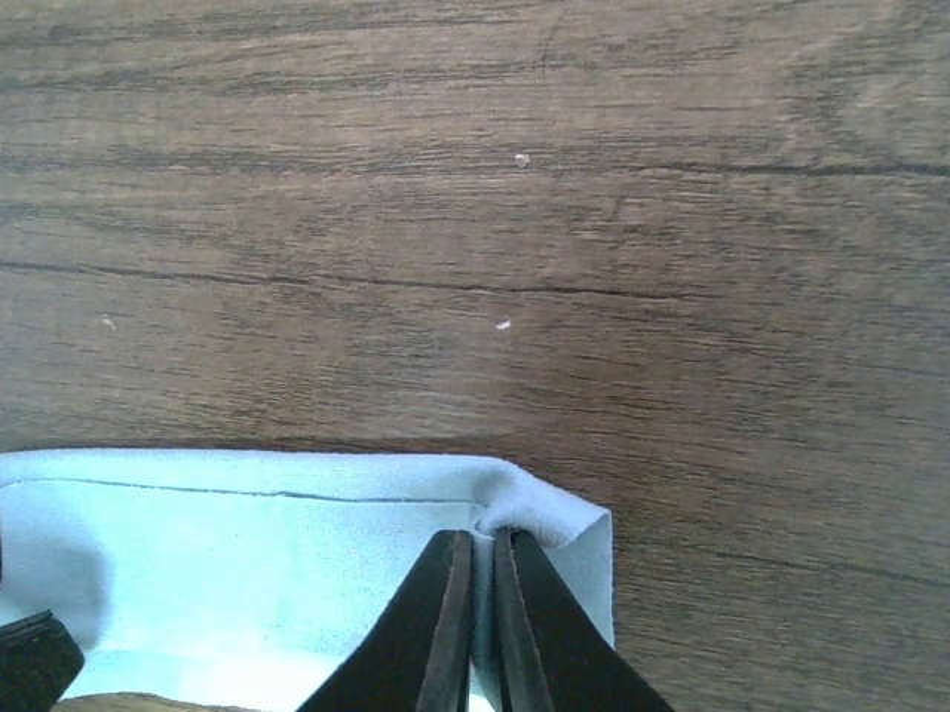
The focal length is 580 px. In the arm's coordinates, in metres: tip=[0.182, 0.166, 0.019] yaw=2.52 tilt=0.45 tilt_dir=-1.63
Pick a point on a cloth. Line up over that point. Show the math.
Cloth: pixel (213, 577)
Going straight down, the gripper lands at: (481, 564)
Gap right in the picture ~ -0.055 m
Gap up in the picture ~ -0.011 m
Picture right, in the arm's axes = (cos(yaw), sin(yaw)) = (cos(2.52), sin(2.52)) = (-0.813, 0.582)
Picture up, in the arm's axes = (-sin(yaw), cos(yaw)) = (-0.582, -0.813)
Move = gap right * picture right + gap up * picture up = -0.055 * (-0.813, 0.582) + (-0.011) * (-0.582, -0.813) = (0.051, -0.023) m
New position = tip + move = (0.182, 0.166) + (0.051, -0.023) = (0.233, 0.143) m
Distance to move = sqrt(0.051**2 + (-0.023)**2) = 0.056 m
Lined up to begin with (within 0.02 m)? 0.056 >= 0.02, so no
